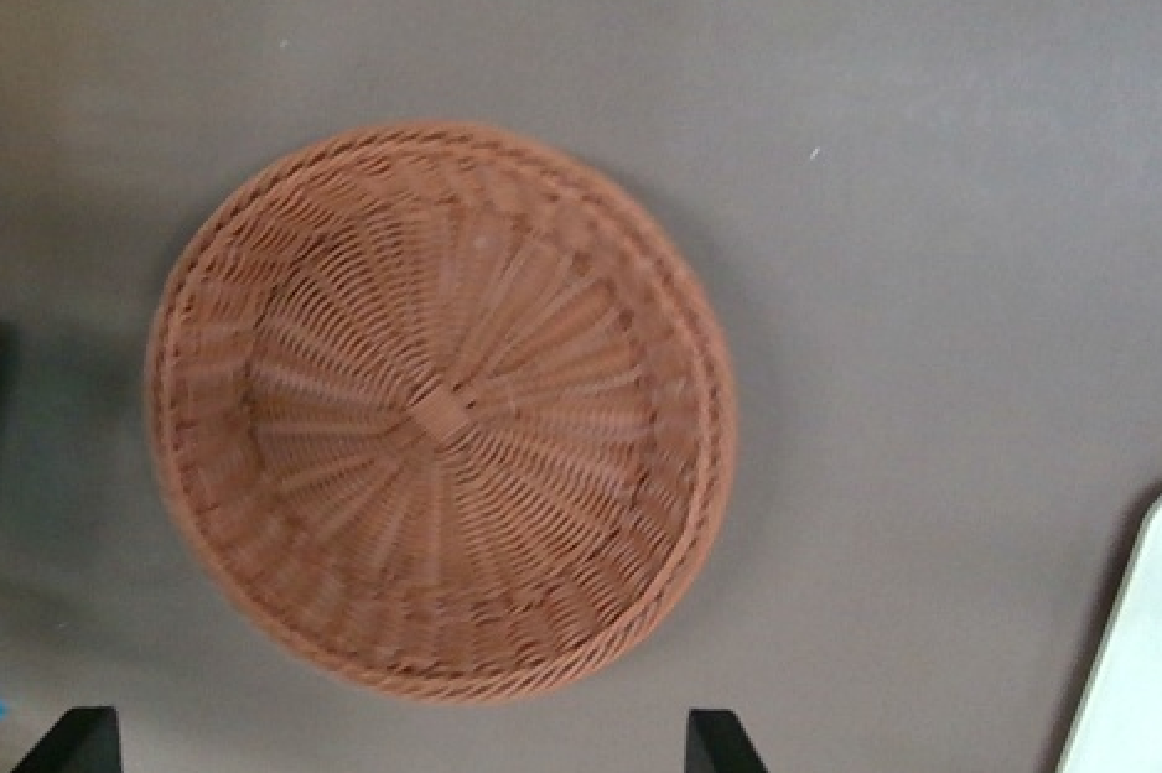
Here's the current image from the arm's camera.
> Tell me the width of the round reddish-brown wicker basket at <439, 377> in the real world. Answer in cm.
29 cm.
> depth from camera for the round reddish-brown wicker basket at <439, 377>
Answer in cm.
50 cm.
